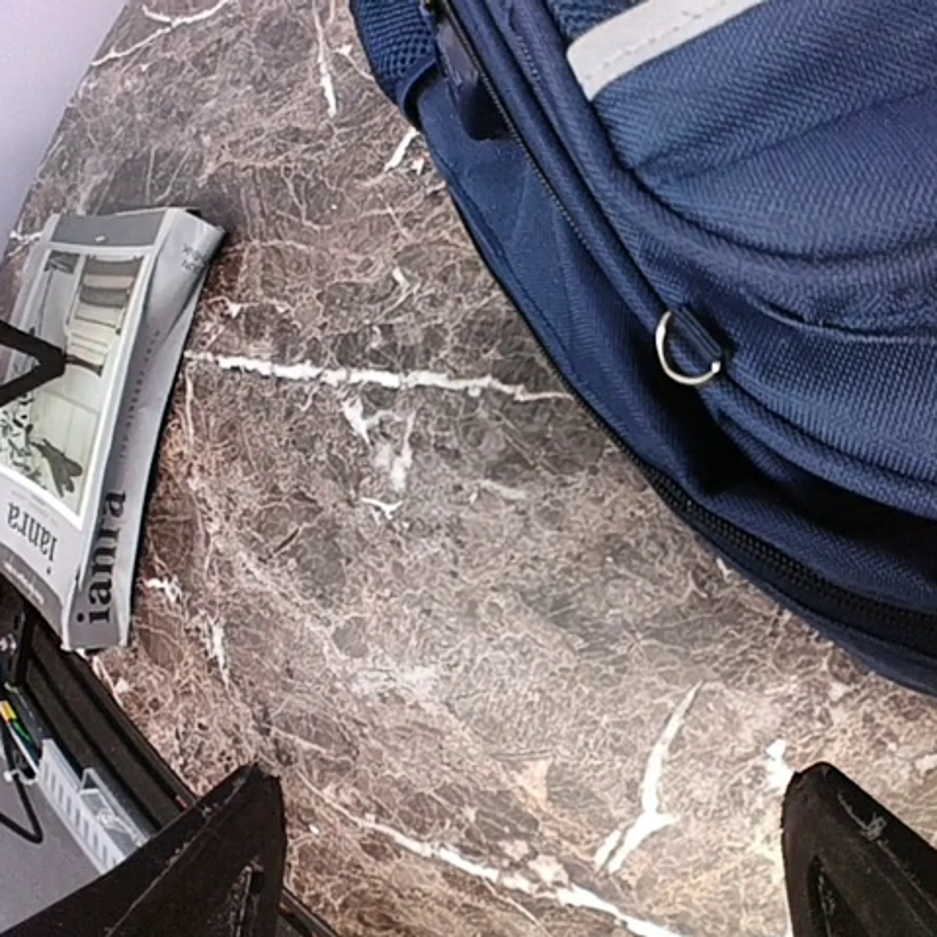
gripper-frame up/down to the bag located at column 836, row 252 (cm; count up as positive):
7.9
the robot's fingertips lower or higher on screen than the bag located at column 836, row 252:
lower
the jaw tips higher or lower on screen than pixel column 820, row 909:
higher
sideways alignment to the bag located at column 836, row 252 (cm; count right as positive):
4.2
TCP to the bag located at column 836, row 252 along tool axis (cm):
2.6
